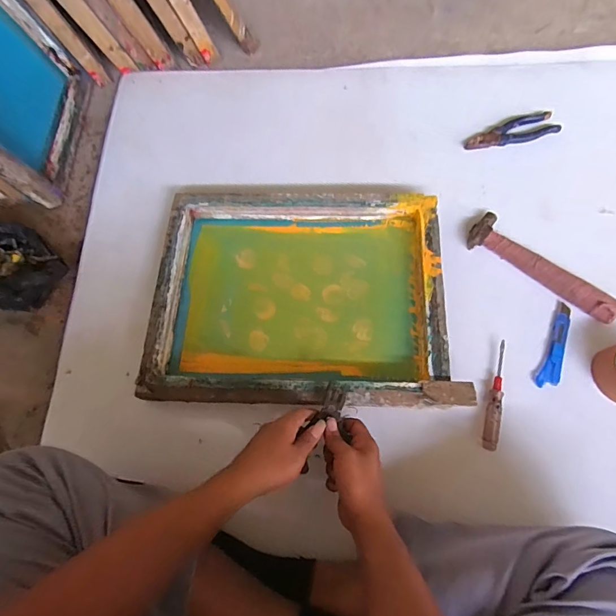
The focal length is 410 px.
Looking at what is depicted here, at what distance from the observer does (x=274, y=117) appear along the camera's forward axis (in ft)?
2.76

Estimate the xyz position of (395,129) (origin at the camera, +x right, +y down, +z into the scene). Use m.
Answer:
(0.173, -0.352, 0.802)

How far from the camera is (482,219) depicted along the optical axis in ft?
2.36

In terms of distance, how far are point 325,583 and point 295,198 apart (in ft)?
1.84

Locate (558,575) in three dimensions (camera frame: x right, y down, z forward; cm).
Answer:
(24.5, 26.2, 39.9)

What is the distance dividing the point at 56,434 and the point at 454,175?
807mm

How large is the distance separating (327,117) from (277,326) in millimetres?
460

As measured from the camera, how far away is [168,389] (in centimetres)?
58.0

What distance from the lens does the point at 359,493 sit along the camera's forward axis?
18.73 inches

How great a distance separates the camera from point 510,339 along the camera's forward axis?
65.6 centimetres

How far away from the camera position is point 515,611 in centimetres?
40.3

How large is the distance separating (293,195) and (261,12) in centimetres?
55.2

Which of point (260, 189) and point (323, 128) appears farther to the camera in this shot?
point (323, 128)

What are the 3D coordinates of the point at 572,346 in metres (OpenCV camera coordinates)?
(0.419, 0.060, 0.644)

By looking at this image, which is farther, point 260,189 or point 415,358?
point 260,189

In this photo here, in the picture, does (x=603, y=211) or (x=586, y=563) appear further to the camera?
(x=603, y=211)

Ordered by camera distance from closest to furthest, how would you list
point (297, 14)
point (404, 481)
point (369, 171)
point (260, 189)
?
point (404, 481), point (260, 189), point (369, 171), point (297, 14)

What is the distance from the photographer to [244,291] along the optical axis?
0.69 m

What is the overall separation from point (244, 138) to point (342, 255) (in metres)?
0.34

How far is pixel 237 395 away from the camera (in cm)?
58.9

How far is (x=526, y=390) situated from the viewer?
62.0 centimetres

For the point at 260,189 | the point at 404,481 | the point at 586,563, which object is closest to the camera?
the point at 586,563

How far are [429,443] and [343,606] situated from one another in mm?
252
